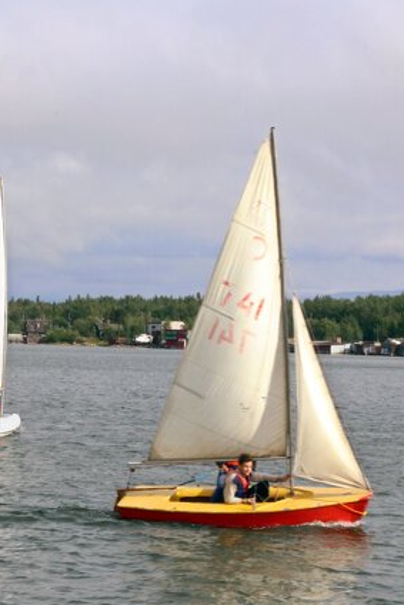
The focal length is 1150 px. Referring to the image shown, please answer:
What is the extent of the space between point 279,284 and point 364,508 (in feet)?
25.1

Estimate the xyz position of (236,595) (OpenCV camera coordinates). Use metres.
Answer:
(0.84, 7.25, 28.62)

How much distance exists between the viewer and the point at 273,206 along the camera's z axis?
36.5 meters

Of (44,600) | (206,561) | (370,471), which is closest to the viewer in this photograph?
(44,600)

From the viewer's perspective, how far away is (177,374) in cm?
3778

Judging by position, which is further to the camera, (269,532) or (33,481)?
(33,481)

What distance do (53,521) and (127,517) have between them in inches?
97.6

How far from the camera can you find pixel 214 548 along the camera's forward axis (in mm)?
33942

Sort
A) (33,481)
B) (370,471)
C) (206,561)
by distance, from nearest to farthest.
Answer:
1. (206,561)
2. (33,481)
3. (370,471)

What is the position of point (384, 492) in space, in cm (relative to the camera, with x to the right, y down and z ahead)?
(759, 792, 4817)

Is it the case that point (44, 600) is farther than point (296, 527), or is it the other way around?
point (296, 527)

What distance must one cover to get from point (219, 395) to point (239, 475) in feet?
8.58

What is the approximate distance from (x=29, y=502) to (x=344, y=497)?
38.5ft

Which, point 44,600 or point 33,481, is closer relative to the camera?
point 44,600

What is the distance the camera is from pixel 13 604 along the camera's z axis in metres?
26.8

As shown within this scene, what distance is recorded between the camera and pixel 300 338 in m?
36.0

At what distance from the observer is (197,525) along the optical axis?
3656 centimetres

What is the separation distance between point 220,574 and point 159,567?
5.66 feet

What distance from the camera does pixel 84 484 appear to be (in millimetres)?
47147

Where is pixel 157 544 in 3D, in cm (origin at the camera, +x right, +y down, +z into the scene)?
(-131, 717, 3423)

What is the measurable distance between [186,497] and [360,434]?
4050 centimetres

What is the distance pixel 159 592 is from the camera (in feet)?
93.4

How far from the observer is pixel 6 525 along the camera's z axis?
36804 mm
